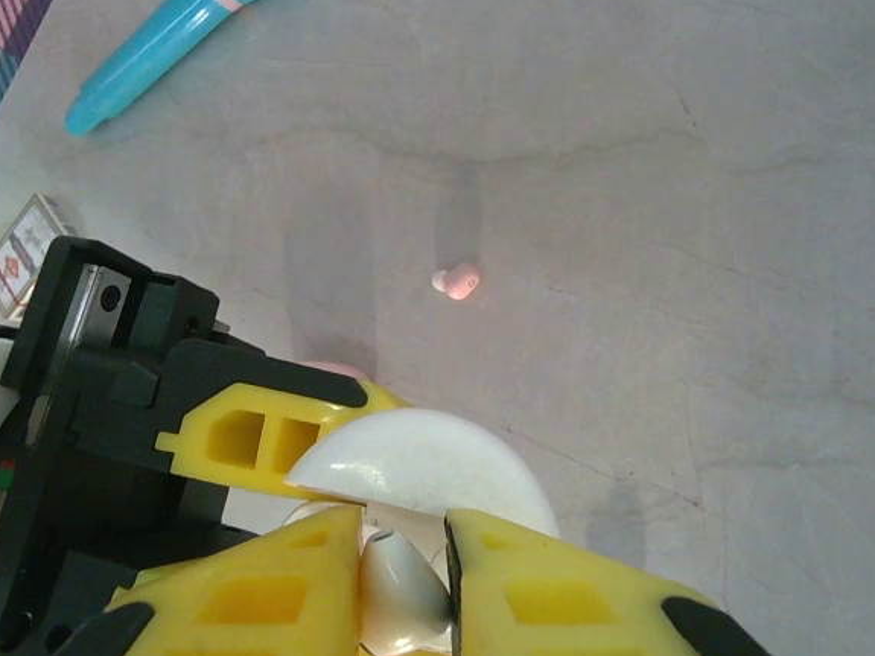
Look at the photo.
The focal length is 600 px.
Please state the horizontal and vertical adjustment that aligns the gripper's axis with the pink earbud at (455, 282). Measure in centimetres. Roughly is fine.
Right 3 cm, down 6 cm.
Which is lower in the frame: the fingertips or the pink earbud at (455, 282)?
The fingertips.
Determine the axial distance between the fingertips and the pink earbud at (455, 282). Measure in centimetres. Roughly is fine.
~24 cm.
